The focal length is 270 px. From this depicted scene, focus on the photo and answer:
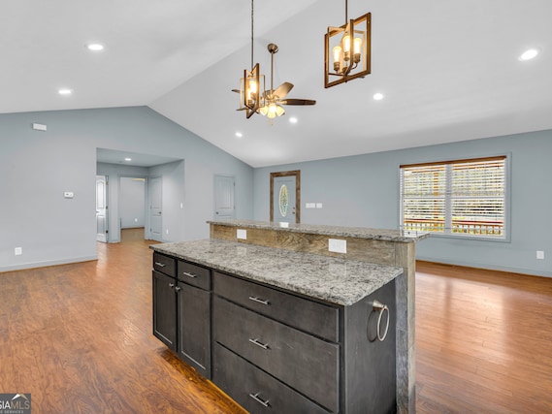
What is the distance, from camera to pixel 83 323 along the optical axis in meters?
2.78

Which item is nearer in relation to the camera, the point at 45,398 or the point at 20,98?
the point at 45,398

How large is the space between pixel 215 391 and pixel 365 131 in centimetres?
488

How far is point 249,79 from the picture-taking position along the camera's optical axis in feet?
8.61

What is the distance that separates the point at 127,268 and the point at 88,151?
2468mm

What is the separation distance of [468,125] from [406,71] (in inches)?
70.2

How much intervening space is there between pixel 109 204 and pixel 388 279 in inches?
329

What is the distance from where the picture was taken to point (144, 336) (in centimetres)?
252

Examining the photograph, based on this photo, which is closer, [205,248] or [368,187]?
[205,248]

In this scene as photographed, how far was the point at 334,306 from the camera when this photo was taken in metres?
1.13

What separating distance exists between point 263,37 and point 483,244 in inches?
195

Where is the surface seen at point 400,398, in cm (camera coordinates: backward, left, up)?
(-156, -71, -110)

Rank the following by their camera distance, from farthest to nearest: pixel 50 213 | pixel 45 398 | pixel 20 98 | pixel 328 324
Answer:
pixel 50 213, pixel 20 98, pixel 45 398, pixel 328 324

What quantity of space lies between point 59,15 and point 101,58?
3.30 feet

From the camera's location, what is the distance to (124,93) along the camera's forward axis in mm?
4856

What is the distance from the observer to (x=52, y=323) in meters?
2.78

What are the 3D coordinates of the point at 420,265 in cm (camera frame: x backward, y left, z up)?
(-524, -278, -112)

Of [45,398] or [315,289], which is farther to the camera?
[45,398]

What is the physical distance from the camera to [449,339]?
2.43m

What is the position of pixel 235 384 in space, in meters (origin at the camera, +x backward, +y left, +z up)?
(-1.59, 0.23, -1.03)

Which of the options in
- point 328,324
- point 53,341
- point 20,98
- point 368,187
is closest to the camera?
point 328,324

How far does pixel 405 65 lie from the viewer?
3510 millimetres

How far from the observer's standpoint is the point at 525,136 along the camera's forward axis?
445 centimetres
